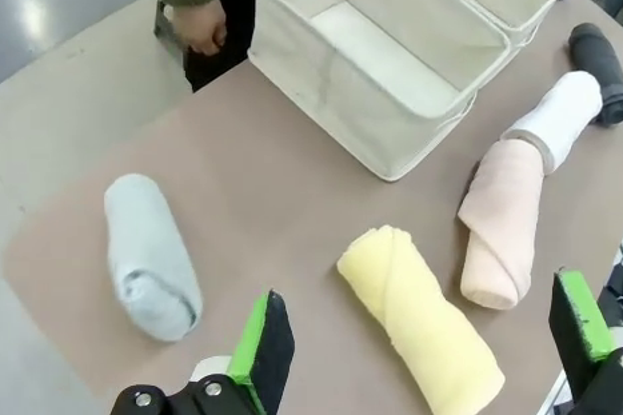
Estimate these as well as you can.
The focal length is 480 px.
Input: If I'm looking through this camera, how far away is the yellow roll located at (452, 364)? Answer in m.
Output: 0.445
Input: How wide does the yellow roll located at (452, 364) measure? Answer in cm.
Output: 7.2
